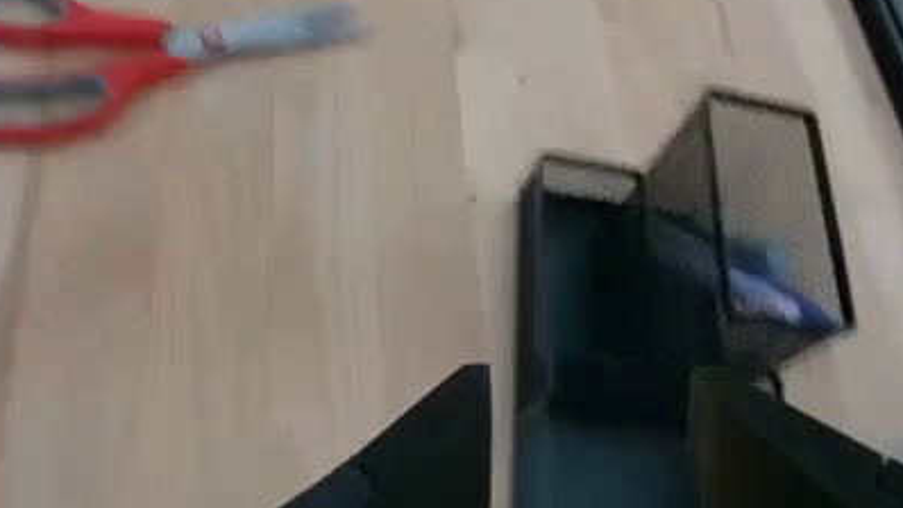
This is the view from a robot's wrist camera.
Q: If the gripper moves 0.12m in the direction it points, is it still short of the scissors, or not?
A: Yes
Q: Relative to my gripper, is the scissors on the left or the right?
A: Left
